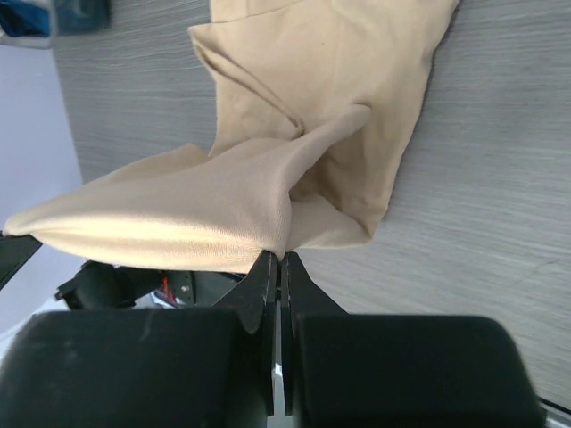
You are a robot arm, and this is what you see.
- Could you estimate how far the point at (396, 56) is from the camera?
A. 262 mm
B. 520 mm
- A.
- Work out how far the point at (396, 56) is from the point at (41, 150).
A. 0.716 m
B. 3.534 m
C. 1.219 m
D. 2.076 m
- A.
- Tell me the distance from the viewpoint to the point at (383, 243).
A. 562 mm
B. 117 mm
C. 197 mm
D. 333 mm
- D.
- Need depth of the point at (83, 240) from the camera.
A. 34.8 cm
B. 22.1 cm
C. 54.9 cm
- B.
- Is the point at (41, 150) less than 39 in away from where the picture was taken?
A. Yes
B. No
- A.
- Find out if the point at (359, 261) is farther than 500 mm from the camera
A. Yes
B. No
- B.
